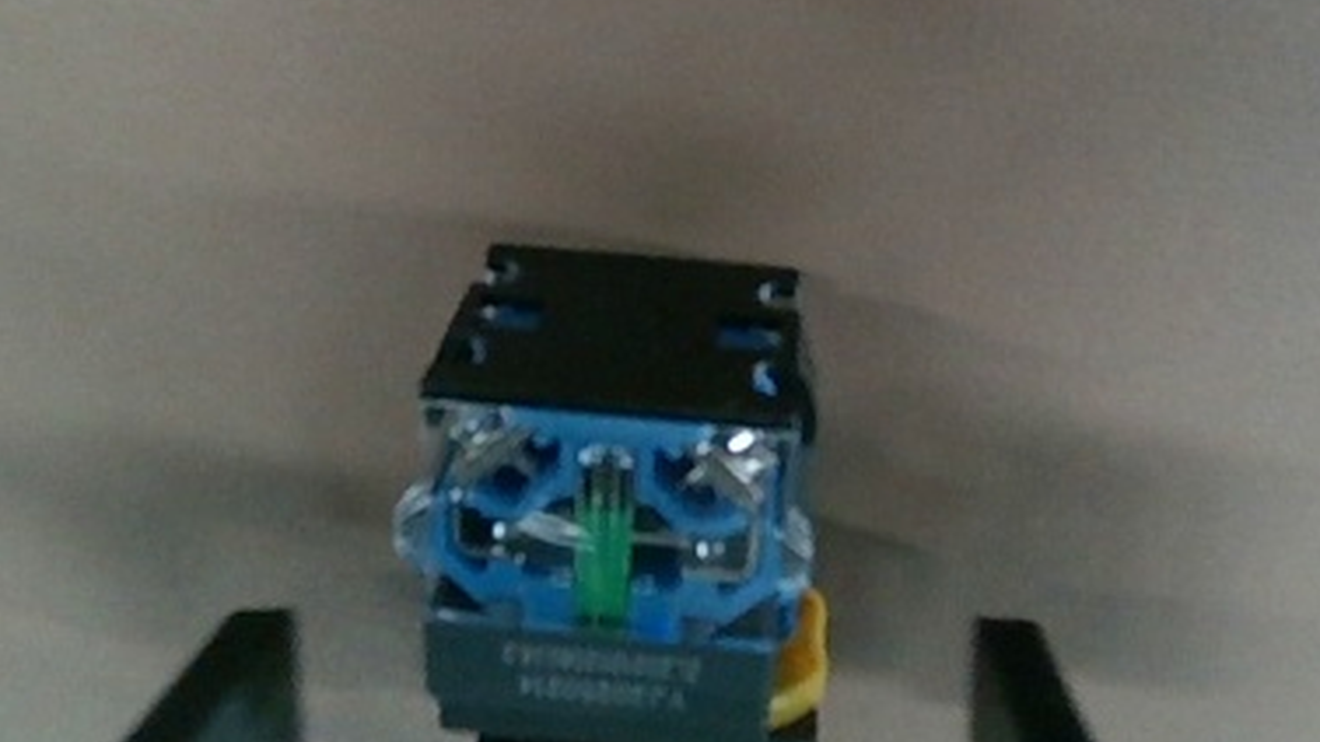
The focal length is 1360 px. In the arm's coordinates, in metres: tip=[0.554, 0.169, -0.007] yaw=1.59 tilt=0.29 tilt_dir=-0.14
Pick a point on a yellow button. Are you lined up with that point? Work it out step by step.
Yellow button: at (614, 610)
Going straight down, the gripper lands at: (644, 666)
Error right in the image ≈ 0.001 m
Error up in the image ≈ 0.035 m
Image right, in the arm's axes = (cos(yaw), sin(yaw)) = (cos(1.59), sin(1.59)) = (-0.019, 1.000)
Image up, in the arm's axes = (-sin(yaw), cos(yaw)) = (-1.000, -0.019)
Move = error right × image right + error up × image up = 0.001 × (-0.019, 1.000) + 0.035 × (-1.000, -0.019) = (-0.035, 0.000) m
Target = tip + move = (0.554, 0.169) + (-0.035, 0.000) = (0.519, 0.169) m
Distance to move = √((-0.035)² + 0.000²) = 0.035 m
Lined up (within 0.02 m)? 0.035 ≥ 0.02, so no
